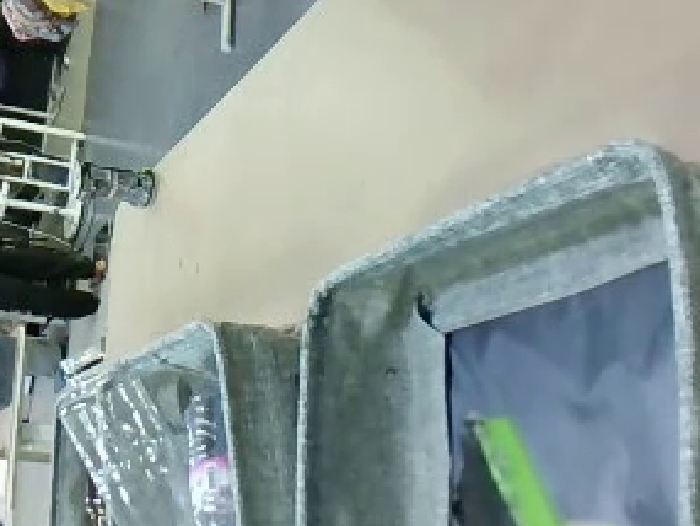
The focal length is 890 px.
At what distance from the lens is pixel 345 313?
55.3cm

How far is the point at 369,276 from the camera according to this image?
1.693ft

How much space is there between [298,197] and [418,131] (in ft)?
0.613

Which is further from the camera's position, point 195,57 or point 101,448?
point 195,57

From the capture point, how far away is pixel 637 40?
0.444 m

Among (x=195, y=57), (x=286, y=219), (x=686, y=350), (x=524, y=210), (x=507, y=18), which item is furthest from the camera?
(x=195, y=57)

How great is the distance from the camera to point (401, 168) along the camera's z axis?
0.636 meters

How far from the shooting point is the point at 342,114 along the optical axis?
0.724 meters

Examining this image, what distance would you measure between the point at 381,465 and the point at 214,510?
0.798ft

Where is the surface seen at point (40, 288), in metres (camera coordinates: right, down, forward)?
(-1.666, 0.155, 4.588)

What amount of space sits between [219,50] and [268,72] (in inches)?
99.96

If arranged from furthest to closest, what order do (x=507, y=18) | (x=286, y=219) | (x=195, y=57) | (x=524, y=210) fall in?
(x=195, y=57)
(x=286, y=219)
(x=507, y=18)
(x=524, y=210)

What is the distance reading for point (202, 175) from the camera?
3.314 feet

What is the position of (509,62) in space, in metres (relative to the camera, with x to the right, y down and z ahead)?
(0.102, -0.123, 0.540)

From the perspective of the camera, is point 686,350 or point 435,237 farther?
point 435,237

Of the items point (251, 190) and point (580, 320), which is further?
point (251, 190)

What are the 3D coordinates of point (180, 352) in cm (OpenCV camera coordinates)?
(-13.5, 7.3, 70.0)

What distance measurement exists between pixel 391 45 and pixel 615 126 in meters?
0.260

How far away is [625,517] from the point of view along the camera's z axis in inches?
16.01

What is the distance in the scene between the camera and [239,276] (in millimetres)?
874

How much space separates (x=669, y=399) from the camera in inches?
15.51

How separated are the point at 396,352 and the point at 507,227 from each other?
0.161 m

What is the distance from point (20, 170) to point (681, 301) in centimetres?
589.0
